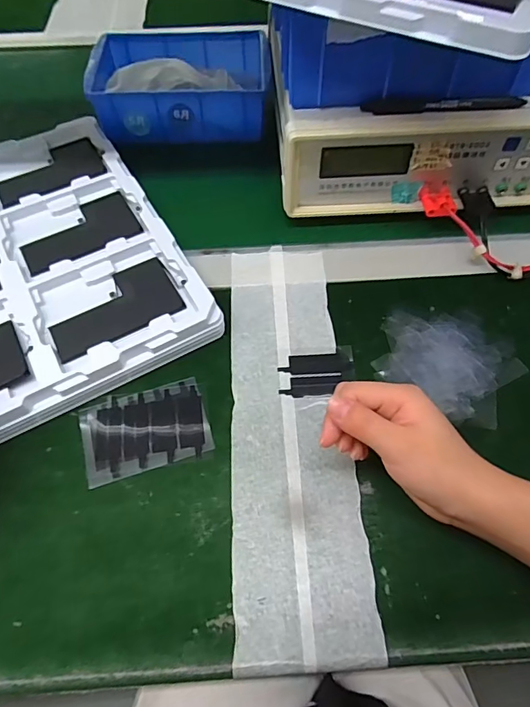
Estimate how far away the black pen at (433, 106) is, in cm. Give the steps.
Opposite edges: (360, 107), (525, 105)
True size across the line of sight ≈ 14.3 cm
Size in the image = √((525 − 360)² + (107 − 105)²) = 165 px
Focal length ≈ 450 px
Distance from the camera = focal length × true size ÷ size in the image = 450 × 14.3 ÷ 165 = 39.0 cm
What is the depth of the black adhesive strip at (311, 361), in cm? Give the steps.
Opposite edges: (277, 369), (353, 367)
True size across the line of sight ≈ 6.4 cm
Size in the image = √((353 − 277)² + (369 − 367)²) = 76 px
Distance from the camera = focal length × true size ÷ size in the image = 450 × 6.4 ÷ 76 = 37.9 cm
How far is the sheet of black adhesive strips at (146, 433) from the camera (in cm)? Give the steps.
Opposite edges: (83, 449), (206, 412)
True size across the line of sight ≈ 10.0 cm
Size in the image = √((206 − 83)² + (449 − 412)²) = 128 px
Distance from the camera = focal length × true size ÷ size in the image = 450 × 10.0 ÷ 128 = 35.2 cm
